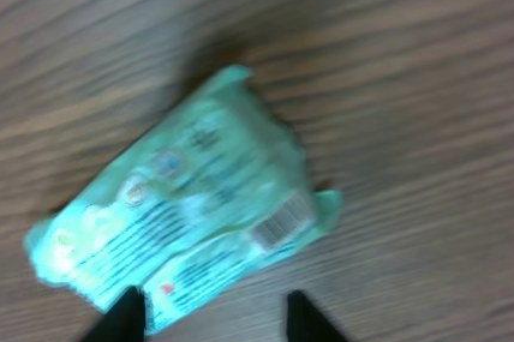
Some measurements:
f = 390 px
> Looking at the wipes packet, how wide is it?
roughly 6.4 centimeters
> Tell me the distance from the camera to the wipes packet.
roughly 14.0 centimeters
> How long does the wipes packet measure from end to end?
roughly 10.6 centimeters
